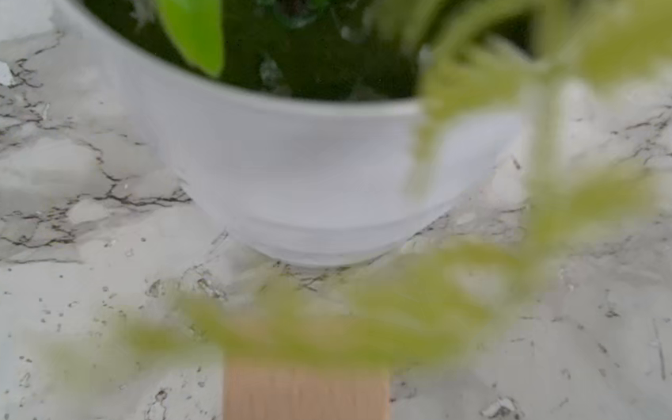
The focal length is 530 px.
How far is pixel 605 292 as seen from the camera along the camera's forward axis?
8.03 inches

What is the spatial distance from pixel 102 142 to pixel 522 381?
0.596ft

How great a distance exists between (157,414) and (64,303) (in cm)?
5.2

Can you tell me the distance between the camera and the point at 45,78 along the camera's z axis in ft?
0.741

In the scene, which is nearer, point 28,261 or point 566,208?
point 28,261

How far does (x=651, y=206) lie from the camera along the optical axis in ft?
0.723

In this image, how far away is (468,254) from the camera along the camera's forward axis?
20.3 cm

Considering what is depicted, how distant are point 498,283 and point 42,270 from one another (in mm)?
169

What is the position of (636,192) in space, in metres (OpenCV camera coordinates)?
(0.117, -0.005, 0.222)

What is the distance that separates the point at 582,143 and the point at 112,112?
19.3 cm

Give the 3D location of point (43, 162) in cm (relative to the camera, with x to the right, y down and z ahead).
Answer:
(-11.8, -1.7, 20.8)

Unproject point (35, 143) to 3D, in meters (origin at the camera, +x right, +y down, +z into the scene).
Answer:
(-0.122, -0.025, 0.212)

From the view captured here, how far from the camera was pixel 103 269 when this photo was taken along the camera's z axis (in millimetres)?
191

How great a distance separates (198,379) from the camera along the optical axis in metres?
0.177

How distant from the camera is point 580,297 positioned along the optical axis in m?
0.202

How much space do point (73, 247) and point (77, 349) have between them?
0.122 feet

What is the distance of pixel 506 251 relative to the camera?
0.672 feet

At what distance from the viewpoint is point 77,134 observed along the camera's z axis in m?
0.215

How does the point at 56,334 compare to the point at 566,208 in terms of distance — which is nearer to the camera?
the point at 56,334

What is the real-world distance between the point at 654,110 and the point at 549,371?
11.8cm
